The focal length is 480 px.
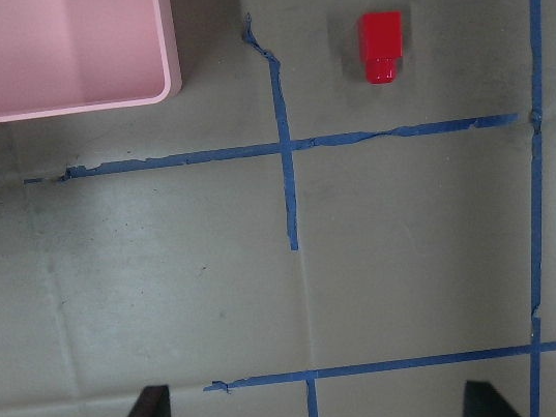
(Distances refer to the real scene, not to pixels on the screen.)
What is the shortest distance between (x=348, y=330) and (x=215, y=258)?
0.512 ft

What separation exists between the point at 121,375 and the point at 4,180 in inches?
8.98

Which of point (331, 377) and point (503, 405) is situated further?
point (331, 377)

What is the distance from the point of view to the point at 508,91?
1.467 ft

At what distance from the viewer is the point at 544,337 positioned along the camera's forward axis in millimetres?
497

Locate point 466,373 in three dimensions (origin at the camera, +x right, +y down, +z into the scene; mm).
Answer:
(201, 176, 504)

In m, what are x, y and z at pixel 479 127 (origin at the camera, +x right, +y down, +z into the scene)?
(0.192, -0.077, 0.454)

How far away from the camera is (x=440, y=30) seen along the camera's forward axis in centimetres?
43.6

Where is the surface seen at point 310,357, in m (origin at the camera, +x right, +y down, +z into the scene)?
(0.034, 0.157, 0.499)

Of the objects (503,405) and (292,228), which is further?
(292,228)

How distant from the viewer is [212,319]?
48.9 centimetres

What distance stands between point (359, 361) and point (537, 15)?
1.231ft

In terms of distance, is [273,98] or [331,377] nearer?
[273,98]

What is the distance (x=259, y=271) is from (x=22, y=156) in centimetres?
25.1

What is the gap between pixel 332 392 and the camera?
1.662 ft

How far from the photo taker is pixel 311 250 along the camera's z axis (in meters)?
0.476

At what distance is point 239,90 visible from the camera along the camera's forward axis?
445 millimetres

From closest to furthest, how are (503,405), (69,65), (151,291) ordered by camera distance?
1. (503,405)
2. (69,65)
3. (151,291)

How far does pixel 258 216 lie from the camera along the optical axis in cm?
46.8

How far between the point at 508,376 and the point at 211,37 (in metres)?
0.459

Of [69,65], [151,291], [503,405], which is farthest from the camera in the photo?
[151,291]

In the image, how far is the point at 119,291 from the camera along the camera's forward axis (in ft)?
1.585

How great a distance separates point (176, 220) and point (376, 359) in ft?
0.828
